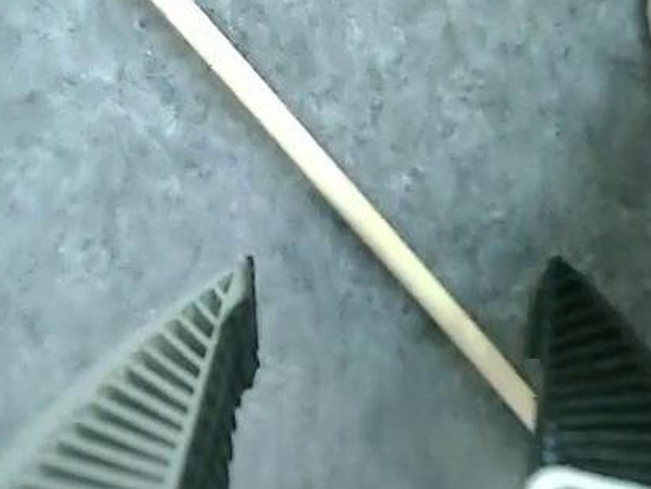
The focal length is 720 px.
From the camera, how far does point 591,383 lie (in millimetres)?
97

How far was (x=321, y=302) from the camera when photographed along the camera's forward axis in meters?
0.152

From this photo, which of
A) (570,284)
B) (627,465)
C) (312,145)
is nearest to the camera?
(627,465)

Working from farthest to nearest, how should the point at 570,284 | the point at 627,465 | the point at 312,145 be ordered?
the point at 312,145 > the point at 570,284 > the point at 627,465

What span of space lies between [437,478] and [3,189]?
11.5cm

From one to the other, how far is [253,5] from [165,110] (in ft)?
0.089

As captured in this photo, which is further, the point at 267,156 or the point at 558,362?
the point at 267,156

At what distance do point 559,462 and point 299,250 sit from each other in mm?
75

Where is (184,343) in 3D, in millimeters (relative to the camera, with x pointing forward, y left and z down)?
(108, 21, 15)

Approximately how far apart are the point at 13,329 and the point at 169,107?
0.200ft

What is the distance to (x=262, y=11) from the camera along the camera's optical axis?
138 mm

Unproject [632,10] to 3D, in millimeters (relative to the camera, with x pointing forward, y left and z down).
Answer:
(138, -60, -46)

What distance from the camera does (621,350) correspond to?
10.2cm

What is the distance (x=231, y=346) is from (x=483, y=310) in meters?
0.067

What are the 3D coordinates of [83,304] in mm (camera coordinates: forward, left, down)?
(157, 52, 13)

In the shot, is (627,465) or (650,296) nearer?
(627,465)

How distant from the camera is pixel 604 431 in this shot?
89 mm

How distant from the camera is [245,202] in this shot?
0.149 meters

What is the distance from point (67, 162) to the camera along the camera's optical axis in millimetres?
147

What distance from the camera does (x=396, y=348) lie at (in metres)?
0.156

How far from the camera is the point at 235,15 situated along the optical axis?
13.8 cm

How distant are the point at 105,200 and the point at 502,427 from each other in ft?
0.331

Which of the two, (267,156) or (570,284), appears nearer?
(570,284)
